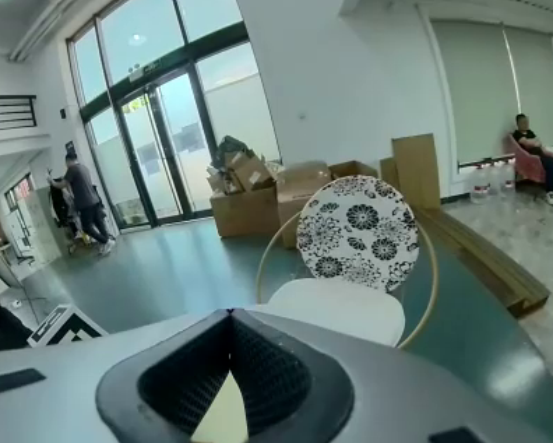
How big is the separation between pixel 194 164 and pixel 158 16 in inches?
100.81

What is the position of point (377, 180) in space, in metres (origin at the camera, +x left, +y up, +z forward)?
(-0.321, 0.122, 0.650)

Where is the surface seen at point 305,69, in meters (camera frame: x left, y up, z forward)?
(-0.427, 1.849, 2.273)

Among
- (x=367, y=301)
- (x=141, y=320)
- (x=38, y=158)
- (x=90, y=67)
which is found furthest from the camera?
(x=38, y=158)

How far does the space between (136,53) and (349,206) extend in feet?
12.89

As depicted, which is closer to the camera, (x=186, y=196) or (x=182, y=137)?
(x=182, y=137)

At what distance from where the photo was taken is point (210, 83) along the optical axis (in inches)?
102.48

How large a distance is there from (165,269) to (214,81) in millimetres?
2657

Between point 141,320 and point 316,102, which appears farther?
point 316,102

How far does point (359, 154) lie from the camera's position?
2.60 metres

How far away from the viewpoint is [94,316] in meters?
1.45

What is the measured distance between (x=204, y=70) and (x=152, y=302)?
3.10 meters

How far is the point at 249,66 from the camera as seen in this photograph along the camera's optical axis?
8.245ft

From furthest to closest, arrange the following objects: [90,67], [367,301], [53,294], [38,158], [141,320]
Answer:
[38,158], [90,67], [53,294], [141,320], [367,301]

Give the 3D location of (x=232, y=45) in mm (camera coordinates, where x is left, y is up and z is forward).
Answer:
(504, 2465, 2357)

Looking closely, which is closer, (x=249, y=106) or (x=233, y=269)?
(x=233, y=269)

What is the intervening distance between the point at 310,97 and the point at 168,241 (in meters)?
2.75

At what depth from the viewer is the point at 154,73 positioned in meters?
2.46

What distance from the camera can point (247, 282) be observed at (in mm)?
1675

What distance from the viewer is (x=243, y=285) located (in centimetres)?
164.6

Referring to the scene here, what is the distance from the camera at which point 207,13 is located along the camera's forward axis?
2.14 metres

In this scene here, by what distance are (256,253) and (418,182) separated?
224.4 cm

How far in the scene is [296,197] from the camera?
184.8cm
